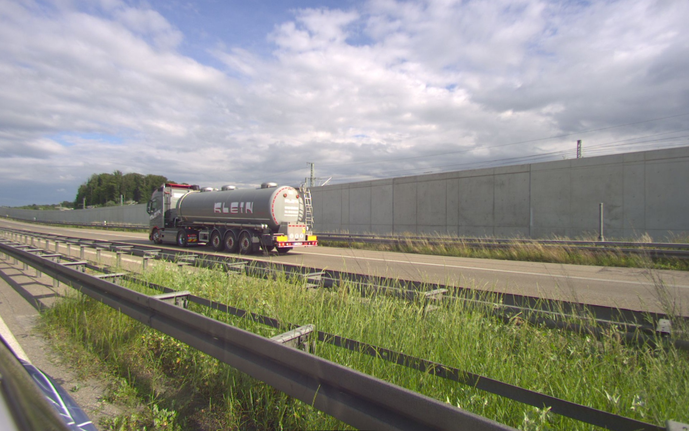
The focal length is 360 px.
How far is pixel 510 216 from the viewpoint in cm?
2279

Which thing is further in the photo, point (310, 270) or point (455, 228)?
point (455, 228)

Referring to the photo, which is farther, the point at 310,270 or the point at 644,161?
the point at 644,161

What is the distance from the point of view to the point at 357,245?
24.0 metres

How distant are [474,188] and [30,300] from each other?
23.4m

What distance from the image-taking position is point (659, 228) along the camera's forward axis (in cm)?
1812

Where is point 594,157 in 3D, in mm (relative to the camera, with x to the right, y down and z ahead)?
(14215, -3058, 19958)

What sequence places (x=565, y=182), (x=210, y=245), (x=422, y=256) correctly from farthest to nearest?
(x=565, y=182) > (x=210, y=245) > (x=422, y=256)

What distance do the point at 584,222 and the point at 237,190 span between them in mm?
19224

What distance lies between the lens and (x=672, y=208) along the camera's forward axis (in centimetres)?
1780

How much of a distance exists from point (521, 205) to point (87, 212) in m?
80.4

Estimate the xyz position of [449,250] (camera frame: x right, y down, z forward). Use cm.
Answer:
(592, 187, 1918)

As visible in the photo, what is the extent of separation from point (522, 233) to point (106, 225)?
57.8 meters

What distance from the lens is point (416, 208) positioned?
89.4ft

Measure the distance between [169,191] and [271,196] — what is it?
10.1 meters

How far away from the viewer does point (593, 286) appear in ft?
29.2

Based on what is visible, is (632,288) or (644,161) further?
(644,161)

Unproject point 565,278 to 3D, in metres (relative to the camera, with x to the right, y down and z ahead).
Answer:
(6.56, 1.80, 10.40)

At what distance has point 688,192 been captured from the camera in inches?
685

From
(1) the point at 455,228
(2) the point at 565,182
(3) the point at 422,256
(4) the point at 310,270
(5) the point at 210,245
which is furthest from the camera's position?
(1) the point at 455,228

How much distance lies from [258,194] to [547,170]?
17019 millimetres

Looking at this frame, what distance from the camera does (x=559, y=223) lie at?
21.0m

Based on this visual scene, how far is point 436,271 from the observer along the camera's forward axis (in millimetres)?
11644
